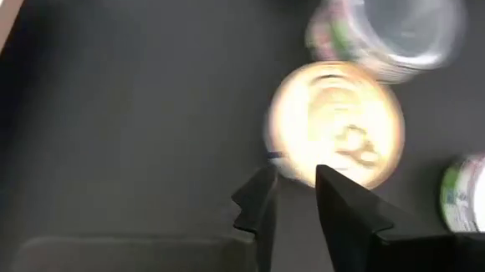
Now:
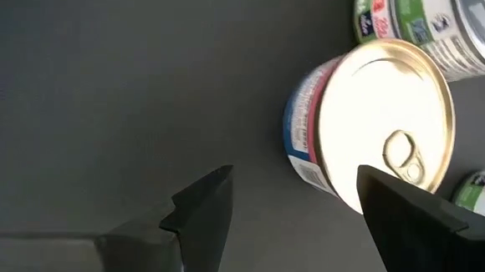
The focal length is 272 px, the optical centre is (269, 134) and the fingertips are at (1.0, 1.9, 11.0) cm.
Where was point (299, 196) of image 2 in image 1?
[288, 193]
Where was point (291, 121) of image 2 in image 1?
[267, 130]
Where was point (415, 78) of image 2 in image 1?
[354, 87]
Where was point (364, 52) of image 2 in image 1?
[305, 74]
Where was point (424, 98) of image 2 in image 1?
[364, 99]
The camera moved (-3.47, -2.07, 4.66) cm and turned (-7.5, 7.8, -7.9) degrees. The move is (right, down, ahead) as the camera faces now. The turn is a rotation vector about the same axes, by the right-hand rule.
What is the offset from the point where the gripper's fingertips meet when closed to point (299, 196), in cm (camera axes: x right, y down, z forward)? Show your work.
Match in image 1: (288, 193)
Lens distortion: small
With the camera's turn undone = (288, 193) rotated by (7.5, -7.8, 7.9) degrees = (245, 156)
Disparity in x = 245 - 299 = -54 px
Pixels from centre = 245 - 269 = -24 px
Depth = (focal length * move right - pixels from centre * move ahead) / disparity = (272 * (-3.47) - (-24) * 4.66) / (-54) = (-943.84 - (-111.84)) / (-54) = -832 / (-54) = 15.4 cm
Right of the camera = (x - centre x) * depth / focal length = (299 - 269) * 15.4 / 272 = 1.7 cm
Down from the camera = (y - centre y) * depth / focal length = (196 - 134) * 15.4 / 272 = 3.5 cm
Offset = (right, down, depth) - fingertips = (1.7, 3.5, 15.4) - (1.0, 1.9, 11.0) = (0.7, 1.6, 4.4) cm
Would closing now pinch that exact spot? no
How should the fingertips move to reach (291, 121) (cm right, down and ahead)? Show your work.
Match in image 1: (267, 130)
Lens distortion: small
With the camera's turn undone = (267, 130) rotated by (7.5, -7.8, 7.9) degrees = (233, 91)
Disparity in x = 233 - 291 = -58 px
Pixels from centre = 233 - 269 = -36 px
Depth = (focal length * move right - pixels from centre * move ahead) / disparity = (272 * (-3.47) - (-36) * 4.66) / (-58) = (-943.84 - (-167.76)) / (-58) = -776.08 / (-58) = 13.4 cm
Right of the camera = (x - centre x) * depth / focal length = (291 - 269) * 13.4 / 272 = 1.1 cm
Down from the camera = (y - centre y) * depth / focal length = (121 - 134) * 13.4 / 272 = -0.6 cm
Offset = (right, down, depth) - fingertips = (1.1, -0.6, 13.4) - (1.0, 1.9, 11.0) = (0.1, -2.5, 2.4) cm
Would closing now pinch that exact spot? no
